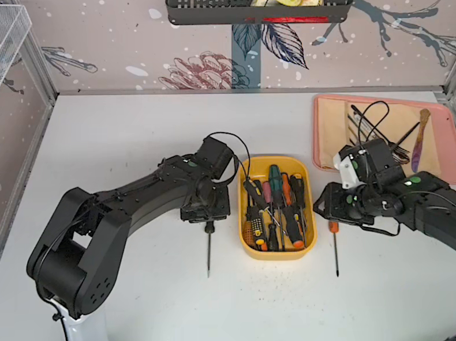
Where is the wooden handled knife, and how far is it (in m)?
(425, 113), 1.164 m
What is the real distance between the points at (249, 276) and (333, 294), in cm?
17.7
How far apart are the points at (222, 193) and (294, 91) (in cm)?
51.2
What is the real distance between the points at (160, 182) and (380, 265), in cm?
55.8
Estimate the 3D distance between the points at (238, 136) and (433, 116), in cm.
65.1
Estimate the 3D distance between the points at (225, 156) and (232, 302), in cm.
30.6
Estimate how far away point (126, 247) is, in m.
0.52
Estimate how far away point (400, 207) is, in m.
0.61
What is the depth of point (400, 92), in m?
1.24
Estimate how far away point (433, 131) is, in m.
1.13
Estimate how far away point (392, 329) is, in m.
0.83
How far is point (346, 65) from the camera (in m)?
1.24
